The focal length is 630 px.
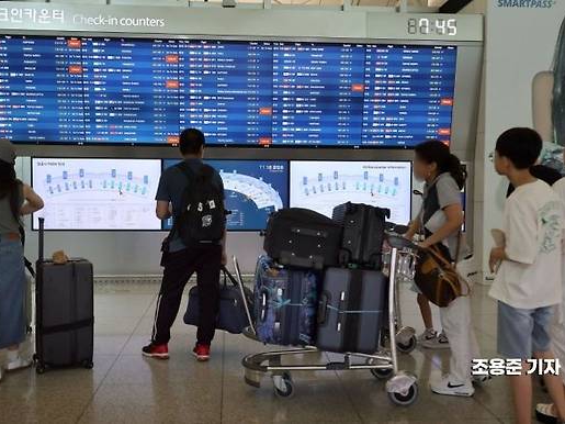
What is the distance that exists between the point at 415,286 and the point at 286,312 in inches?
42.1

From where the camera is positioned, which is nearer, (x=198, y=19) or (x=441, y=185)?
(x=441, y=185)

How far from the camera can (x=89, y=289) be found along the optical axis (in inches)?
157

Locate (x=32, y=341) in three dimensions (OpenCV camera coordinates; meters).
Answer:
(-1.90, 0.98, 4.81)

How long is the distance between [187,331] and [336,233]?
2.24m

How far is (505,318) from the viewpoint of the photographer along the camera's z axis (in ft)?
9.09

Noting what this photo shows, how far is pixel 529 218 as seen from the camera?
2.65m

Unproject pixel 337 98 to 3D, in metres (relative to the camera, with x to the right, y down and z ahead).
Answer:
(0.61, -1.27, 7.04)

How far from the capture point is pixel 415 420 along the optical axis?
311 cm

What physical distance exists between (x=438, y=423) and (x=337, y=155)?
4.60 m

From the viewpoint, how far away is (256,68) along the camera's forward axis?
6.94 m

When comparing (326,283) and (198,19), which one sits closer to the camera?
(326,283)

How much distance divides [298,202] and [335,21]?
2058 millimetres

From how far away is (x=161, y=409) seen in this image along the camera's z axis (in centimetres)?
323

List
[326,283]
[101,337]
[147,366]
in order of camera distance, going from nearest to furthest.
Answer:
[326,283] < [147,366] < [101,337]

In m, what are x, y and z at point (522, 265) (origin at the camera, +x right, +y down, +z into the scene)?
(1.03, 0.23, 2.71)

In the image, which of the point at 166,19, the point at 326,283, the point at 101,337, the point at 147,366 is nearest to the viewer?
the point at 326,283

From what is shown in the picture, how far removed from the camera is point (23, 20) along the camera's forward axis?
6.59 metres

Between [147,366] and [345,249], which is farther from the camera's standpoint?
[147,366]

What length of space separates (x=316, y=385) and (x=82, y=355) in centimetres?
148

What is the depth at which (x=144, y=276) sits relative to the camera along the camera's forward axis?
290 inches

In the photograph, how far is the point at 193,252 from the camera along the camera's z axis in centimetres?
420

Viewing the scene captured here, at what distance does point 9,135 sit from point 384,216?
16.5ft
